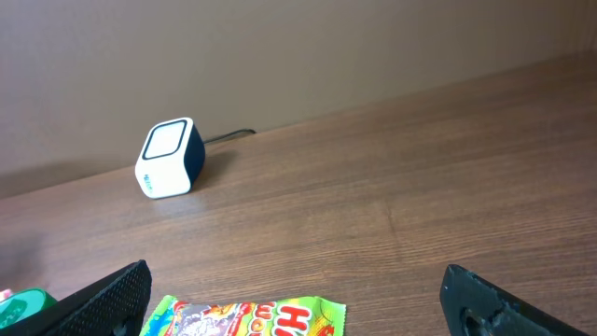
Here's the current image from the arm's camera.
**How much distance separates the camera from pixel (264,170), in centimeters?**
The camera sees pixel (264,170) at a depth of 48.7 centimeters.

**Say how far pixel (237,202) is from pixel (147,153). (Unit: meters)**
The Euclidean distance from pixel (237,202) to pixel (147,153) measures 0.190 meters.

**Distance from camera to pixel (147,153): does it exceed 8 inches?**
Yes

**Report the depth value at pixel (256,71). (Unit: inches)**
The distance between the lens and pixel (256,71) is 22.0 inches.

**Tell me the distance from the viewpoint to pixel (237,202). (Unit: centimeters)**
The estimated depth of pixel (237,202) from the camera is 43.2 centimeters.

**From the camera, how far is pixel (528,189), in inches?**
The distance from the camera to pixel (528,189) is 12.2 inches.

